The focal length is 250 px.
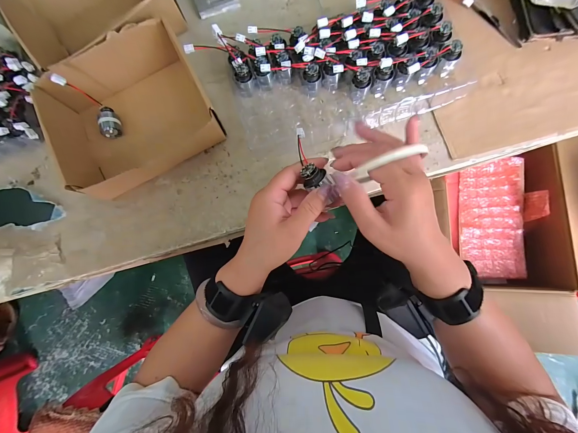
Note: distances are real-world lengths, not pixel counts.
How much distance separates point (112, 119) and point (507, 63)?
60.6 centimetres

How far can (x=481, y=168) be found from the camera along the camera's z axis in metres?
0.820

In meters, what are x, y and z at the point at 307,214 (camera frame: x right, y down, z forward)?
(0.018, -0.002, 0.243)

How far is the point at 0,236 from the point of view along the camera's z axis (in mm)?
391

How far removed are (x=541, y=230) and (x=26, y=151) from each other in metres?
1.295

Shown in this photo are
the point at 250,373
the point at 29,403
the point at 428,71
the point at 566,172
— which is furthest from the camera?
the point at 29,403

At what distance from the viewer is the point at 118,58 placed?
0.374 meters

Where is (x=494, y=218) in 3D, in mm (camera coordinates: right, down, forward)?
(663, 7, 823)

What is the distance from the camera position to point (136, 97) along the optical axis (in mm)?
401

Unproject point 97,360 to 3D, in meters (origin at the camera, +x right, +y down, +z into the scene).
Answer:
(-0.778, 0.585, 1.035)

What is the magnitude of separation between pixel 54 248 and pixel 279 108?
0.399m

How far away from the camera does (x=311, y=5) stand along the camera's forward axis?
0.429 m

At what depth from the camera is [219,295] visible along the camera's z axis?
0.873 ft

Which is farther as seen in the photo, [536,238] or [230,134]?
[536,238]

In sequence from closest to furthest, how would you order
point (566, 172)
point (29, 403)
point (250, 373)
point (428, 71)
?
point (250, 373) < point (428, 71) < point (566, 172) < point (29, 403)

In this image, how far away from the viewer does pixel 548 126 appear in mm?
363

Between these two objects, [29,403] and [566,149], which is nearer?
[566,149]

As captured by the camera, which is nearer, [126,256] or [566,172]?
[126,256]

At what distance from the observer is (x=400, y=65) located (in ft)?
1.193

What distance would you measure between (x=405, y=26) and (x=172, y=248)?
0.470m

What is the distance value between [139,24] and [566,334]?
1183 mm

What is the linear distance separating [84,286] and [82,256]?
94.9 centimetres

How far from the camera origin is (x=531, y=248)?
32.83 inches
